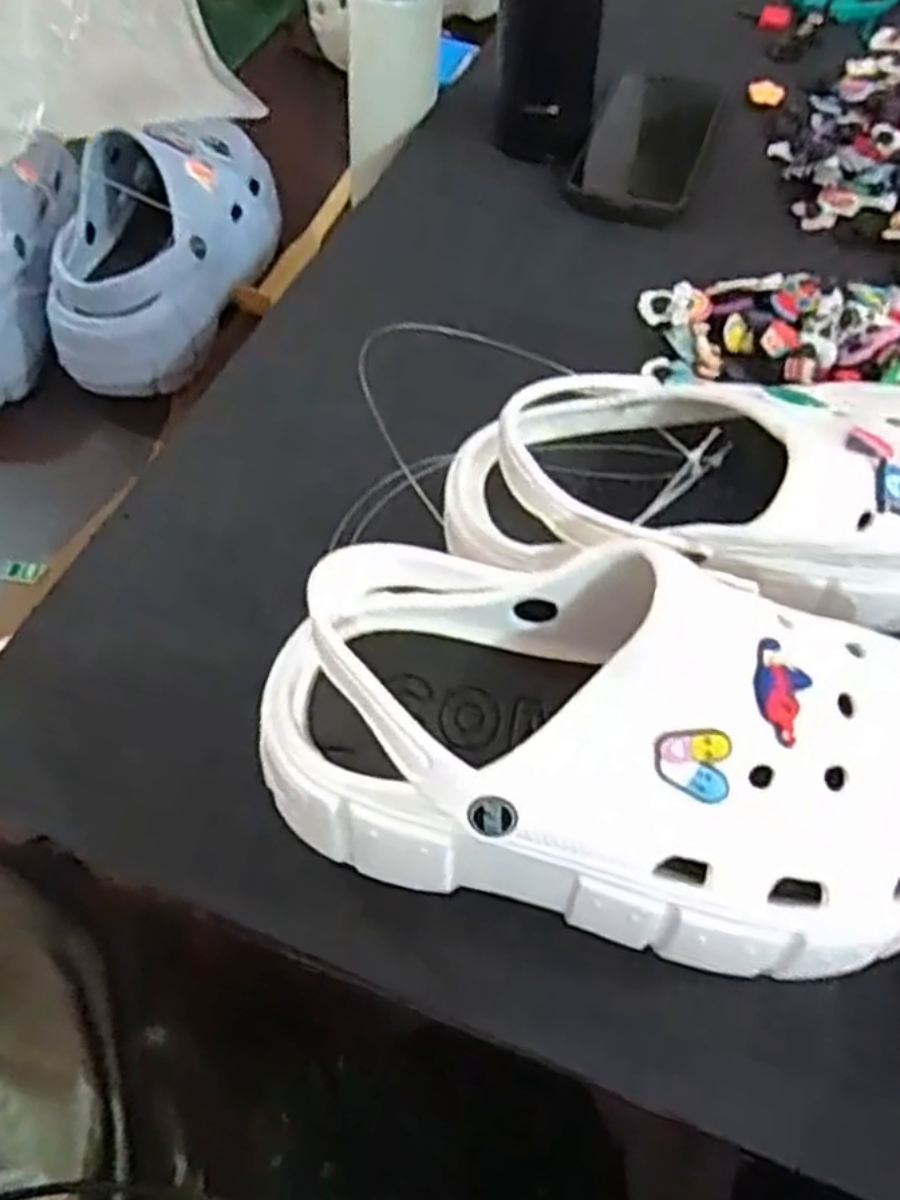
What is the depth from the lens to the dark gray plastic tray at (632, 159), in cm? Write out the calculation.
Edge pixels: (672, 76), (618, 221)
Actual size across the view ≈ 10.7 cm
Size in pixels = sqrt((672 - 618)^2 + (221 - 76)^2) = 155 px
Focal length ≈ 930 px
Depth = focal length * actual size / size in pixels = 930 * 10.7 / 155 = 64.2 cm
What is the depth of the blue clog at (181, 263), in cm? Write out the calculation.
Edge pixels: (164, 123), (164, 396)
Actual size across the view ≈ 19.6 cm
Size in pixels = 396 - 123 = 273 px
Depth = focal length * actual size / size in pixels = 930 * 19.6 / 273 = 66.8 cm
